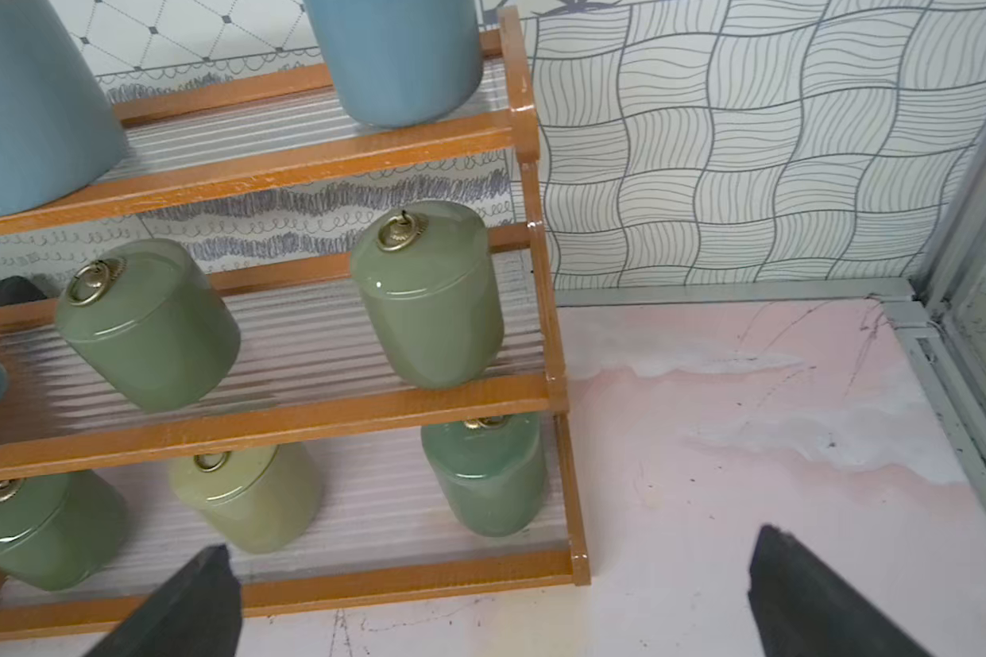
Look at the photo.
Q1. Left/right offset of the green canister at (141, 314) with respect to the end effector? No need to be exact. Reply in plain English.
A1. Probably 8 inches to the left.

Q2. Looking down the gripper's axis, how far ahead of the tips is the green canister at (141, 314)? No need to be exact. Reply in plain English.
A2. It's 7 inches.

